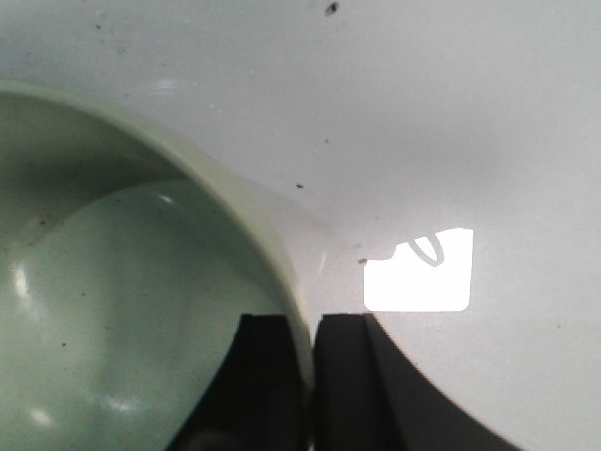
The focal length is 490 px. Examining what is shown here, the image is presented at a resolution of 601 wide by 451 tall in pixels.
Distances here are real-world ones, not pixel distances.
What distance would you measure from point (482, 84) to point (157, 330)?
5.35 inches

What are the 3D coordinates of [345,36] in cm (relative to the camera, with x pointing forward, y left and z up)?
(15.9, -1.4, 6.1)

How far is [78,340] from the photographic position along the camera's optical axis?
16.7 cm

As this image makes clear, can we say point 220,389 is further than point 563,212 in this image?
No

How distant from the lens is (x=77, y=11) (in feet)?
0.530

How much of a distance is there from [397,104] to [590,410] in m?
0.136

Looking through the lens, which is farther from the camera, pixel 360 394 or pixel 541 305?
pixel 541 305

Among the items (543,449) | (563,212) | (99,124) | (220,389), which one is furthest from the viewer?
(543,449)

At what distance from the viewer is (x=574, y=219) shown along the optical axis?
0.559 ft

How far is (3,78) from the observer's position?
0.168 metres

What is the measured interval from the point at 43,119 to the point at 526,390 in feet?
0.619

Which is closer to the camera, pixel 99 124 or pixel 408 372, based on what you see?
pixel 408 372

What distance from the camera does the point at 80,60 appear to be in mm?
166

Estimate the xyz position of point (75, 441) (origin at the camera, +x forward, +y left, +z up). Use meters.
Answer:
(0.158, 0.071, -0.068)

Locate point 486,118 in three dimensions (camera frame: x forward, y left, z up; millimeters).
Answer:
(163, -61, 35)

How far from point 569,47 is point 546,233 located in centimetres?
6.1

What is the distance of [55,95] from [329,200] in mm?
98

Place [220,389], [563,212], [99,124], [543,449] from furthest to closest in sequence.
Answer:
[543,449] → [563,212] → [99,124] → [220,389]

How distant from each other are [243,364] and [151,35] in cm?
11.9

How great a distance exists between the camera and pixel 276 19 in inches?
6.23

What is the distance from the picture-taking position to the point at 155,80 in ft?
0.544

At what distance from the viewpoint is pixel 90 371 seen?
0.544 ft

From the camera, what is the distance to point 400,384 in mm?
84
